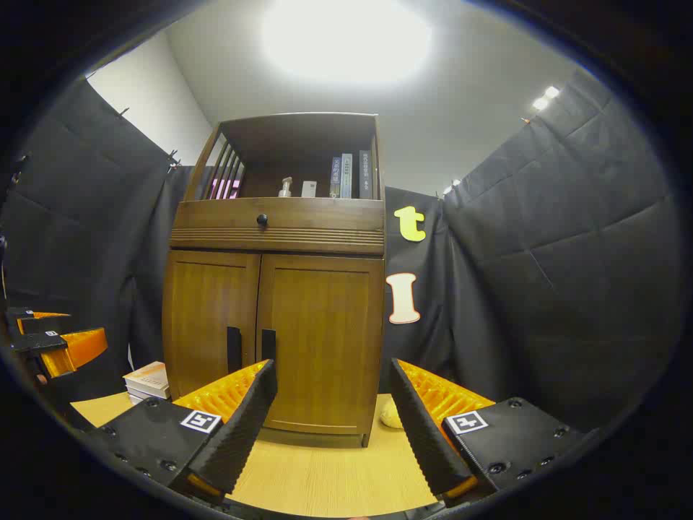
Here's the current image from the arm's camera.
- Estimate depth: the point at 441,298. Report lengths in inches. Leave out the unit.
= 48.9
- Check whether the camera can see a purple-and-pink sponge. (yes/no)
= no
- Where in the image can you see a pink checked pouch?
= no pink checked pouch in view
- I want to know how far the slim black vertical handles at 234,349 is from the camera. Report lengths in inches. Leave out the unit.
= 16.3
